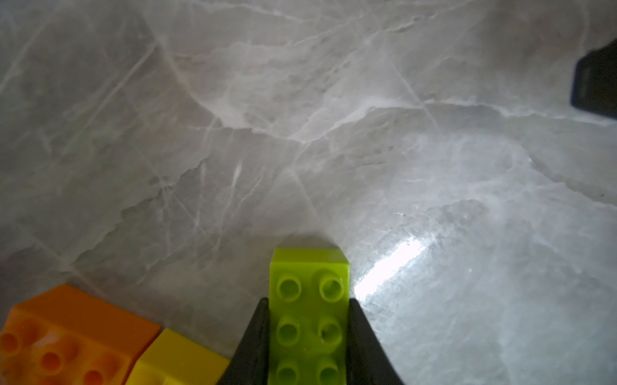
Where along the depth axis is point [351, 245], counting from the camera? (in millimetres) Format: JSON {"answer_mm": 105}
Distance of point [354, 200] from camera < 200 mm? Format: JSON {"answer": true}
Does point [69, 30] sit beyond the 44 mm mark from the camera? Format: JSON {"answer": true}
what is distance of point [210, 104] to the camera
(in millimetres) Format: JSON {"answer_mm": 99}
Point [476, 298] or point [124, 354], farther from camera? Format: JSON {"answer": "point [476, 298]"}
